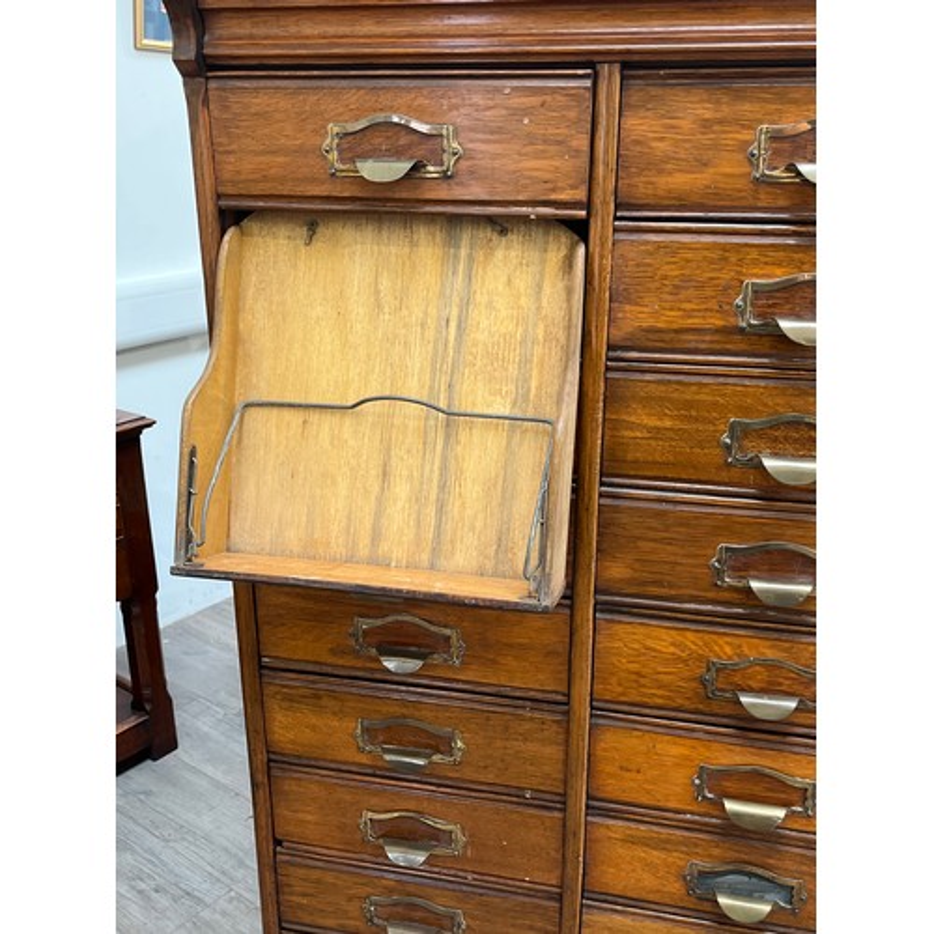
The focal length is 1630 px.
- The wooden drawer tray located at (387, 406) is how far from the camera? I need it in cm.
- 131.6 centimeters, roughly.
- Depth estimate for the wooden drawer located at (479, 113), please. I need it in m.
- Somewhere near 1.228 meters.
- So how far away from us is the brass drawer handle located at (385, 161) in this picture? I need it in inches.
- The depth is 48.5 inches.
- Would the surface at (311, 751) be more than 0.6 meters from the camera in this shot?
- yes
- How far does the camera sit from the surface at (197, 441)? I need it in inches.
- The surface at (197, 441) sits about 49.9 inches away.
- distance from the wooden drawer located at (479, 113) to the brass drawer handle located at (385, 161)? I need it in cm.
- Around 7.9 centimeters.
